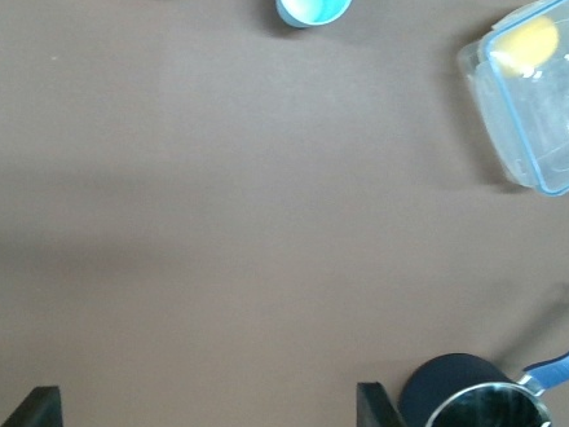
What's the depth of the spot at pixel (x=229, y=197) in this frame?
around 60.4 centimetres
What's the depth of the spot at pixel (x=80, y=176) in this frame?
around 57.0 centimetres
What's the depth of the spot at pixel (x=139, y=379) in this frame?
around 63.1 centimetres
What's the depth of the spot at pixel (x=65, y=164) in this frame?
around 56.5 centimetres
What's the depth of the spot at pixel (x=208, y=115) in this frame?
around 58.1 centimetres
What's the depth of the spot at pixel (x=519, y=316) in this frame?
around 69.8 centimetres
